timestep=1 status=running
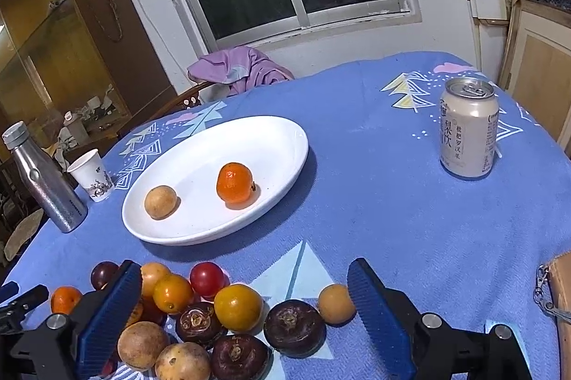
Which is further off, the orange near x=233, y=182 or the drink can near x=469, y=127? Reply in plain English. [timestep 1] The orange is farther.
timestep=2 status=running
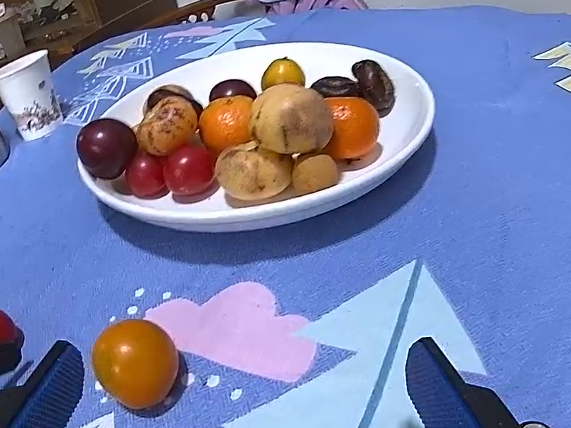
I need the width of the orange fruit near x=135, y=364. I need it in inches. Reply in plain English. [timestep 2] I'd say 1.5 in.
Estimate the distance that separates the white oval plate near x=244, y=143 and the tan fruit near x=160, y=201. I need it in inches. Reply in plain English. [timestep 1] Around 6.3 in, point to point.
